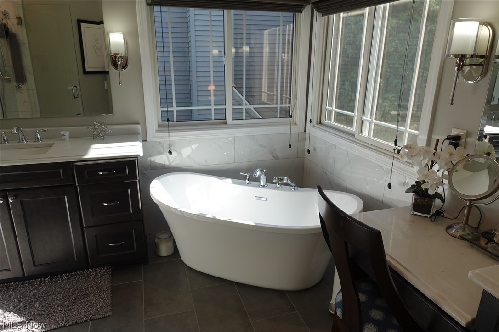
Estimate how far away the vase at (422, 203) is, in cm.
166.7
